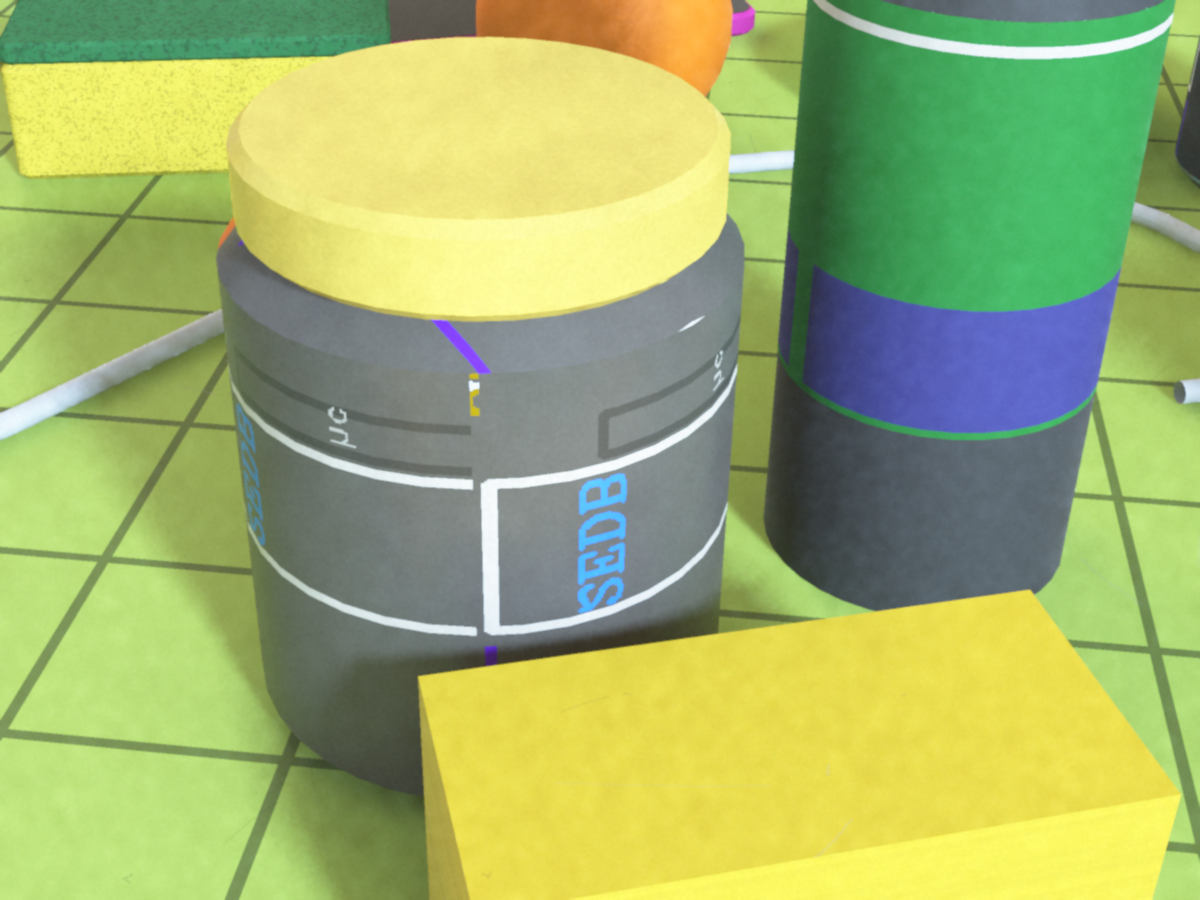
please estimate depth for the jar at x=475, y=371 22.8 centimetres
From the camera's point of view, is the surface at x=777, y=313 or the surface at x=862, y=705 farther away? The surface at x=777, y=313
Less than 10 centimetres between the lens and the surface at x=833, y=290? No
